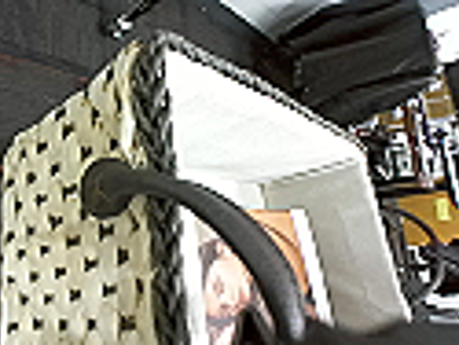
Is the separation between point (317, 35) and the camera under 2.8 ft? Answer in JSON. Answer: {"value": false}
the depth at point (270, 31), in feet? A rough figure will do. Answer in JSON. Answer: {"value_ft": 7}
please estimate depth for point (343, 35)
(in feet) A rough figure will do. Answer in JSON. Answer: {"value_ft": 5}
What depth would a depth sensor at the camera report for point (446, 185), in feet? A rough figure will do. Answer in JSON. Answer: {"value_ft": 8}
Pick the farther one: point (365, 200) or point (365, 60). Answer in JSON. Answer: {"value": "point (365, 60)"}
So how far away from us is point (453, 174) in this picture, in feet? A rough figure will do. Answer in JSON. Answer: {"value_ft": 8}
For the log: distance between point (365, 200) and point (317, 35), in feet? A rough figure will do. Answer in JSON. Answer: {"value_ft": 5}
